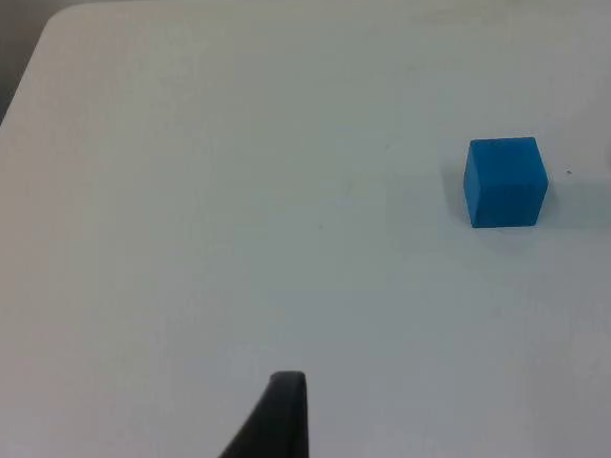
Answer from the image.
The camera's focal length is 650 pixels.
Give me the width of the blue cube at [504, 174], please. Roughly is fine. ~7 cm
